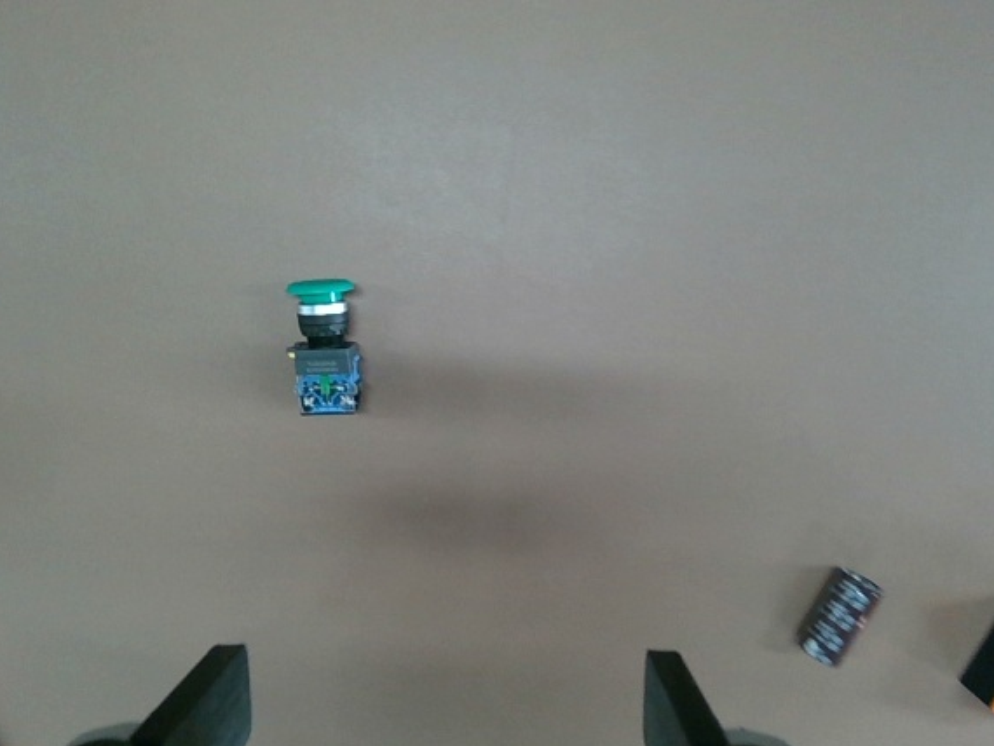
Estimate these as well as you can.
Prompt: The green cap — how much sideways and how much up or down to line up?
1. 9.0 centimetres left / 10.7 centimetres up 2. 9.0 centimetres left / 10.7 centimetres down 3. 9.0 centimetres right / 10.7 centimetres up 4. 9.0 centimetres right / 10.7 centimetres down
Response: 1

Prompt: How far must the end effector move forward until its tips are level with the green cap?
1. 23.2 centimetres 2. 13.9 centimetres
Response: 1

